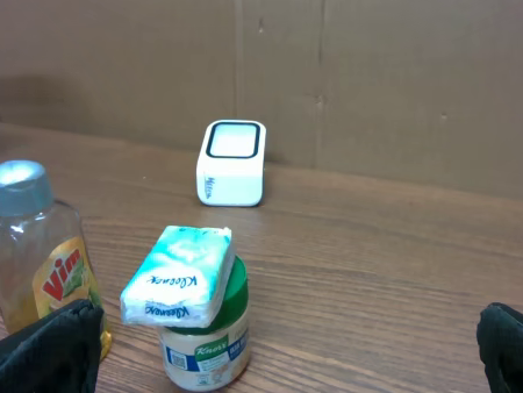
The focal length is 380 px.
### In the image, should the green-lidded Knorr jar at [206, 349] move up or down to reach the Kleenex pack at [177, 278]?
Up

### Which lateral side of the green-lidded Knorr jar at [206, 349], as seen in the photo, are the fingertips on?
Right

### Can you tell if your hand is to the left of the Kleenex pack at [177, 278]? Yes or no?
No

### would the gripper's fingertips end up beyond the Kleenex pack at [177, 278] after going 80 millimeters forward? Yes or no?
No

